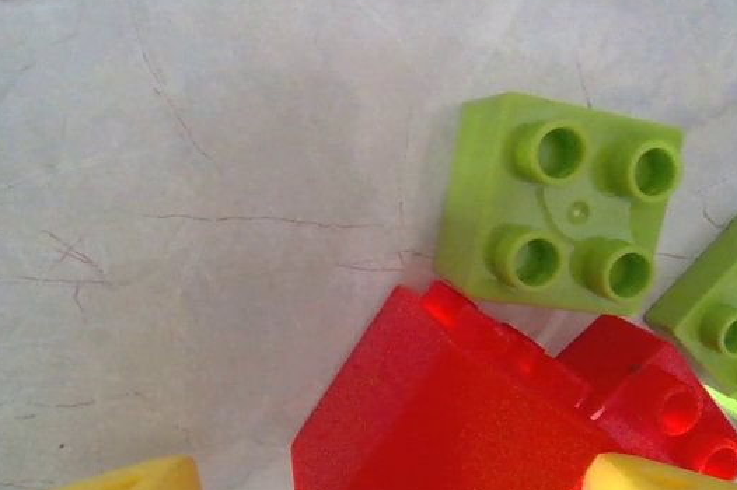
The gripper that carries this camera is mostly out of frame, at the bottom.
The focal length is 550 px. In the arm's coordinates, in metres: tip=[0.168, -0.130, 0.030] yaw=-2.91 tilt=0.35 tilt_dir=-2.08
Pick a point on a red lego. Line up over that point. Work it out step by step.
Red lego: at (437, 478)
Going straight down, the gripper lands at: (391, 484)
Gap right in the picture ≈ 0.004 m
Gap up in the picture ≈ 0.007 m
Picture right, in the arm's axes = (cos(yaw), sin(yaw)) = (cos(-2.91), sin(-2.91)) = (-0.973, -0.230)
Picture up, in the arm's axes = (-sin(yaw), cos(yaw)) = (0.230, -0.973)
Move = gap right × picture right + gap up × picture up = 0.004 × (-0.973, -0.230) + 0.007 × (0.230, -0.973) = (-0.002, -0.008) m
New position = tip + move = (0.168, -0.130) + (-0.002, -0.008) = (0.166, -0.138) m
Distance to move = √((-0.002)² + (-0.008)²) = 0.008 m
Lined up to begin with (within 0.02 m)? 0.008 < 0.02, so yes
